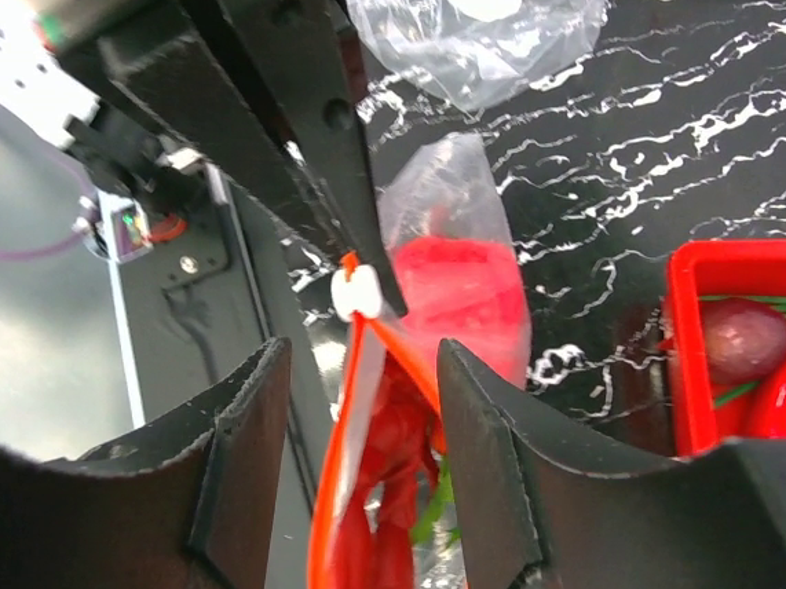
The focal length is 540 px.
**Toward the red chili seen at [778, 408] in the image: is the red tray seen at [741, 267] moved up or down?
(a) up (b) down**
(b)

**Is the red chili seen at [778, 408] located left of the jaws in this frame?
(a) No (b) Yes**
(a)

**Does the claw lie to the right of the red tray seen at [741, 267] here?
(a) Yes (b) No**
(b)

